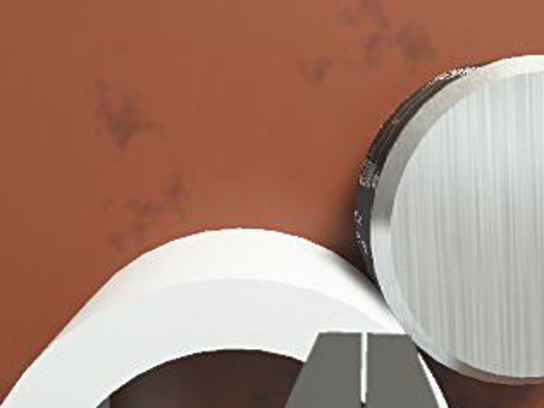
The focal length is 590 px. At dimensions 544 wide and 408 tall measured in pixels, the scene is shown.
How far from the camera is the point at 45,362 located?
129 millimetres

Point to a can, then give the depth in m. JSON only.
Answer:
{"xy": [524, 216], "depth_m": 0.137}

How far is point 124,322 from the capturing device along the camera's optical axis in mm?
127

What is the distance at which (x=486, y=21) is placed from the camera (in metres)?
0.16

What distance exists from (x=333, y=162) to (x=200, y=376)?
74mm

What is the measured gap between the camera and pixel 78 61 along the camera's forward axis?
6.50 inches

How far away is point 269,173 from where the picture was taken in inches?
6.71

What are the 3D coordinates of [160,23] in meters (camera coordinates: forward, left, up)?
(0.163, 0.029, 0.049)

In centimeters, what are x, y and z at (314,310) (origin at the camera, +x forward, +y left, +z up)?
(12.7, -0.9, -2.3)

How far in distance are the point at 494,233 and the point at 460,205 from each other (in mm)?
11

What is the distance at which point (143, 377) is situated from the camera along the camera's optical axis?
7.12 inches

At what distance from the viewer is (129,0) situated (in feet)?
0.53

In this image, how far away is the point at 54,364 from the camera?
5.07 inches
